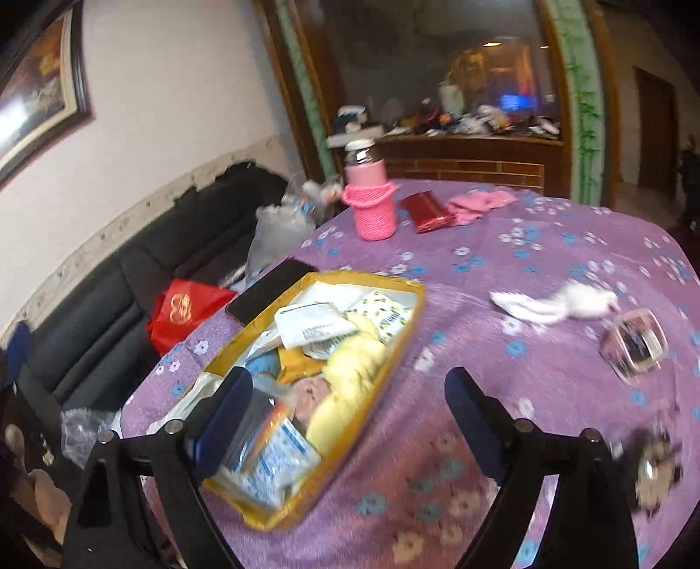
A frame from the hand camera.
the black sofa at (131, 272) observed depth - 849 mm
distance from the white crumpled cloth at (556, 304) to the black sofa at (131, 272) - 1306 mm
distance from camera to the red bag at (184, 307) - 865 mm
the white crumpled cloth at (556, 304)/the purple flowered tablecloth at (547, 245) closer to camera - the white crumpled cloth
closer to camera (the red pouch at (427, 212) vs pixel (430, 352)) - pixel (430, 352)
